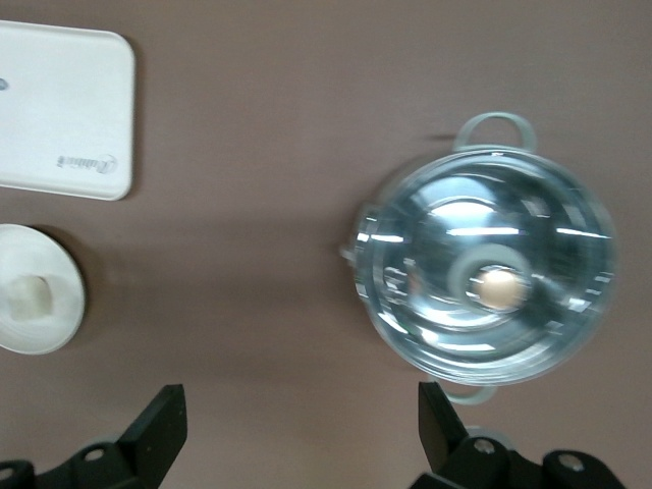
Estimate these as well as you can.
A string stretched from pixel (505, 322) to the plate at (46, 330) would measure 65.6 cm.
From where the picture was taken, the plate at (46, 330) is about 59.8 cm away.
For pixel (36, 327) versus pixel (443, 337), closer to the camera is pixel (443, 337).
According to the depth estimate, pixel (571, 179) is 38.0 cm from the camera.
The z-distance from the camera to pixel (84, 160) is 54.4 cm.
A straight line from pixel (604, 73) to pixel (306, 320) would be 48.1 cm long.
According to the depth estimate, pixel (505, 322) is 46.0 cm from the camera.
